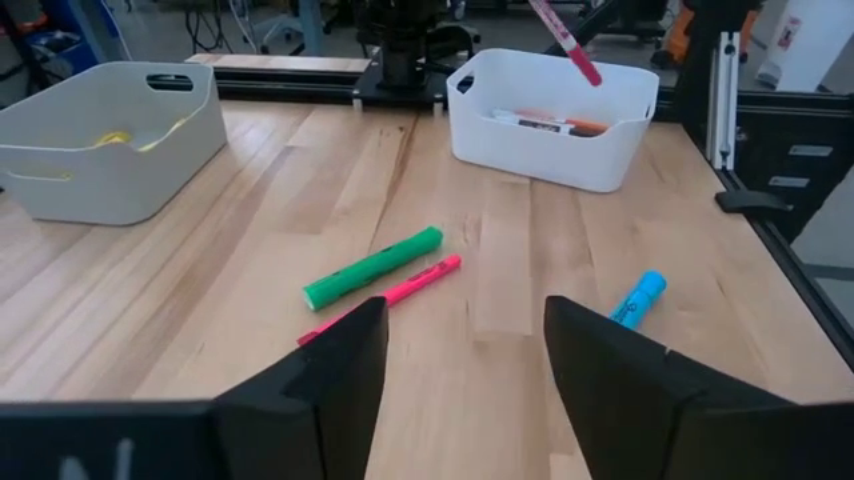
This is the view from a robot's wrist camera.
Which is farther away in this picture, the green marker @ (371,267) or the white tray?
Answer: The white tray, I'd say.
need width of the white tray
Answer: 18.4 cm
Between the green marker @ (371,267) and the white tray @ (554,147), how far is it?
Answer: roughly 21.7 cm
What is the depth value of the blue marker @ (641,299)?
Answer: Around 29.9 cm.
